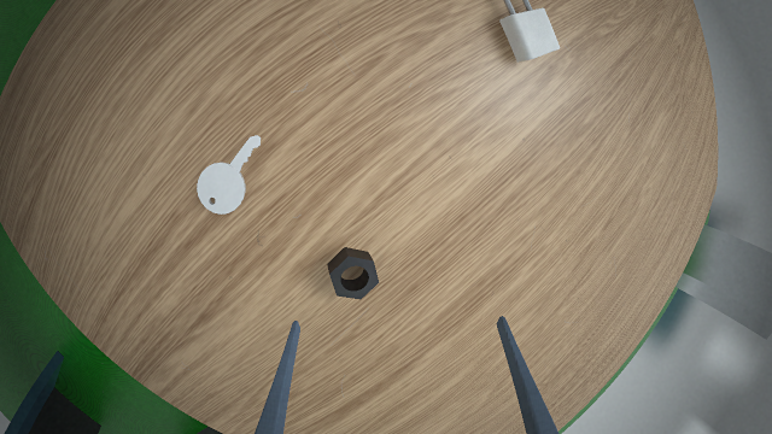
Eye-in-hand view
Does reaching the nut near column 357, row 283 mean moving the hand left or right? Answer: Left.
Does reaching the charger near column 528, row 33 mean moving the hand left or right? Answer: Right.
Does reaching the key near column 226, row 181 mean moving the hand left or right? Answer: Left.
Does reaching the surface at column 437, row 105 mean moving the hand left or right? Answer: Right.
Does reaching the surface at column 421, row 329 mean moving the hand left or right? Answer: Right.
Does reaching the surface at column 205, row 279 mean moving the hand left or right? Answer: Left.
